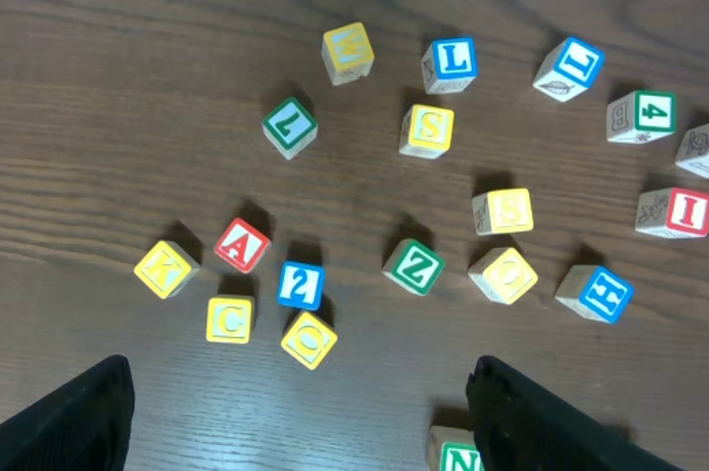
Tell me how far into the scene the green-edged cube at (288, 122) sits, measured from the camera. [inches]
The green-edged cube at (288, 122) sits about 12.5in away.

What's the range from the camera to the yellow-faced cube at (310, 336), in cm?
Roughly 30.7cm from the viewpoint.

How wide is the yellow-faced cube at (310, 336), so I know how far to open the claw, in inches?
About 1.2in.

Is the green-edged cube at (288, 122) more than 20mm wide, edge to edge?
Yes.

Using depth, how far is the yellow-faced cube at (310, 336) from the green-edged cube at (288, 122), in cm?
approx 15.1cm

